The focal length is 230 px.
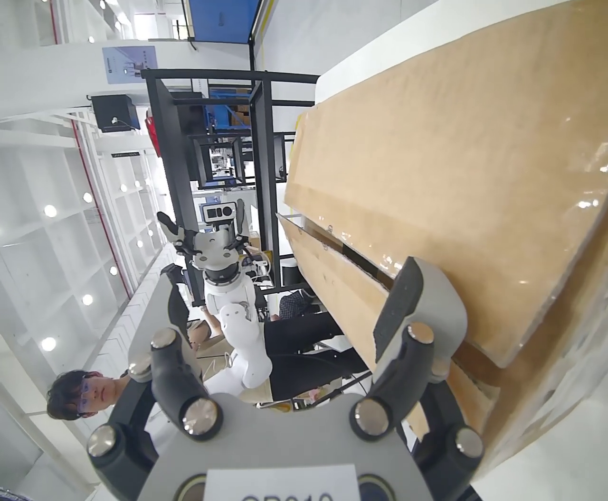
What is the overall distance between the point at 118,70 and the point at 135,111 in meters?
0.511

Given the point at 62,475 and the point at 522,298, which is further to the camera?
the point at 62,475

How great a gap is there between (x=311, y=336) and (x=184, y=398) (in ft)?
3.401

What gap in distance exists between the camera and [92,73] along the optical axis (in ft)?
8.620

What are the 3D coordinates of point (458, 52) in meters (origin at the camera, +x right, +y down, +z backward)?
(0.074, -0.092, -0.094)

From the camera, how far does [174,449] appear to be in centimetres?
5.3

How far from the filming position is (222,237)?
0.375m

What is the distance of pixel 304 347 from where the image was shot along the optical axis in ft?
3.401

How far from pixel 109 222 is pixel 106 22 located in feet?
11.131

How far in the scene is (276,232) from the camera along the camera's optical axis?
0.866 m

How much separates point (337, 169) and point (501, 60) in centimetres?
12.2

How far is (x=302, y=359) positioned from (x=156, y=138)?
957mm

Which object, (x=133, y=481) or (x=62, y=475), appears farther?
(x=62, y=475)

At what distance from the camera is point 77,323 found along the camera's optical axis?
11.976ft

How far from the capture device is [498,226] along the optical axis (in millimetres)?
78

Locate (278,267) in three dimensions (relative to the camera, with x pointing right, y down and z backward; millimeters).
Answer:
(-76, 63, -927)

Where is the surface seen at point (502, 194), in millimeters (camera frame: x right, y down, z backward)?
(72, -21, -76)

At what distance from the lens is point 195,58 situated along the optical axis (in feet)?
9.377

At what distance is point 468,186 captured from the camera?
8.8 centimetres

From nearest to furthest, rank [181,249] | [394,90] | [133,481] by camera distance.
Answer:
[133,481] < [394,90] < [181,249]

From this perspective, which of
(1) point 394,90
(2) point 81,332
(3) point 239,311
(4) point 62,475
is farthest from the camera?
(2) point 81,332

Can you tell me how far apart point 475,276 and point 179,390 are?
108 mm

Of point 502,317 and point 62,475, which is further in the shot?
point 62,475
